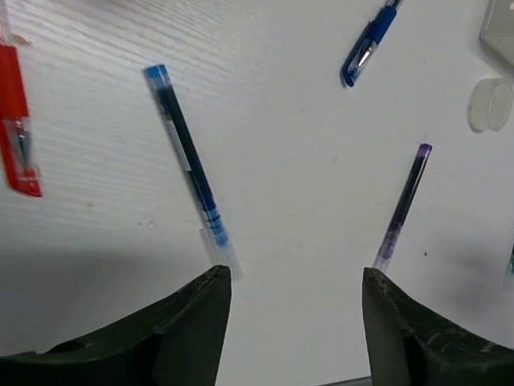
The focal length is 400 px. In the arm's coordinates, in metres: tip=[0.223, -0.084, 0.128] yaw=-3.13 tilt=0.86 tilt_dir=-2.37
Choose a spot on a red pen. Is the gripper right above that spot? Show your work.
Red pen: at (13, 116)
Going straight down, the gripper lands at: (172, 207)
Error right in the picture ≈ -0.068 m
Error up in the picture ≈ 0.056 m
Picture right, in the arm's axes = (cos(yaw), sin(yaw)) = (cos(-3.13), sin(-3.13)) = (-1.000, -0.012)
Picture up, in the arm's axes = (-sin(yaw), cos(yaw)) = (0.012, -1.000)
Move = error right × picture right + error up × picture up = -0.068 × (-1.000, -0.012) + 0.056 × (0.012, -1.000) = (0.069, -0.055) m
Goal = tip + move = (0.223, -0.084) + (0.069, -0.055) = (0.292, -0.139) m
Distance to move = √(0.069² + (-0.055)²) = 0.088 m
Lined up (within 0.02 m)? 0.088 ≥ 0.02, so no
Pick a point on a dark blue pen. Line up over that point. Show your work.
Dark blue pen: at (190, 166)
Going straight down, the gripper lands at: (172, 207)
Error right in the picture ≈ 0.010 m
Error up in the picture ≈ 0.024 m
Picture right, in the arm's axes = (cos(yaw), sin(yaw)) = (cos(-3.13), sin(-3.13)) = (-1.000, -0.012)
Picture up, in the arm's axes = (-sin(yaw), cos(yaw)) = (0.012, -1.000)
Move = error right × picture right + error up × picture up = 0.010 × (-1.000, -0.012) + 0.024 × (0.012, -1.000) = (-0.010, -0.024) m
Goal = tip + move = (0.223, -0.084) + (-0.010, -0.024) = (0.213, -0.108) m
Distance to move = √((-0.010)² + (-0.024)²) = 0.026 m
Lined up before moving (within 0.02 m)? 0.026 ≥ 0.02, so no
